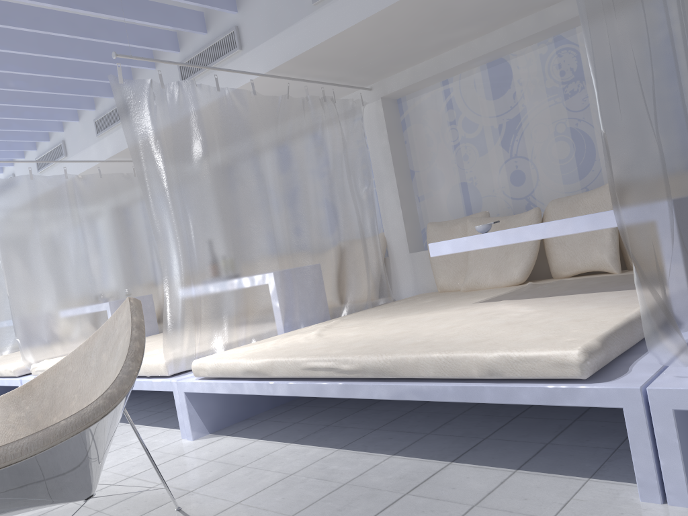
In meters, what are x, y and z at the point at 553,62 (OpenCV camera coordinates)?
(1.32, -1.23, 3.75)

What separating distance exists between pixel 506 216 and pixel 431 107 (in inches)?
43.2

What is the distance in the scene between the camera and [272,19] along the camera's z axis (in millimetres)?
3675

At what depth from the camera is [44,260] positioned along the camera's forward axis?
4737 mm

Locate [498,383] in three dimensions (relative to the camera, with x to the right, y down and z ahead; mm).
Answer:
(467, 378, 1796)

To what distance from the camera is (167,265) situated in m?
3.12

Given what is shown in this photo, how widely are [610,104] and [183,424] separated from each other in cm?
242

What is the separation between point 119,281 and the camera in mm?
5145

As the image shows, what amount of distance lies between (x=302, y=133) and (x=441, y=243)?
1504 mm

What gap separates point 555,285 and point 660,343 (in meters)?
1.71

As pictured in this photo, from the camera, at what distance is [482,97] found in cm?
410

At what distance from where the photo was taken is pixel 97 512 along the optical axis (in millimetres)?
2193

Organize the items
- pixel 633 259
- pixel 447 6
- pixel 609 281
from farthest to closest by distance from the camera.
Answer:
pixel 447 6 > pixel 609 281 > pixel 633 259

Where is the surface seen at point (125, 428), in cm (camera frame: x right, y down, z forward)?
(-129, 101, 352)

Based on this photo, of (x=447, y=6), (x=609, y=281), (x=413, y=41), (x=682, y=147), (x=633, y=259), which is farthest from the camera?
(x=413, y=41)

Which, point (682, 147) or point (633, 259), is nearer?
point (633, 259)

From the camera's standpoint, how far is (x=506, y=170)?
4053mm

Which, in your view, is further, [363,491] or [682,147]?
[682,147]

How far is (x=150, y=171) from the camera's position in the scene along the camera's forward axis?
10.1ft

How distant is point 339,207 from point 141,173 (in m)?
1.42

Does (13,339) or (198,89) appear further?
(13,339)

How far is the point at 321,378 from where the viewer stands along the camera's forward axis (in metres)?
2.37

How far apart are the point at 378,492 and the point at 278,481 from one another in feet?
1.46
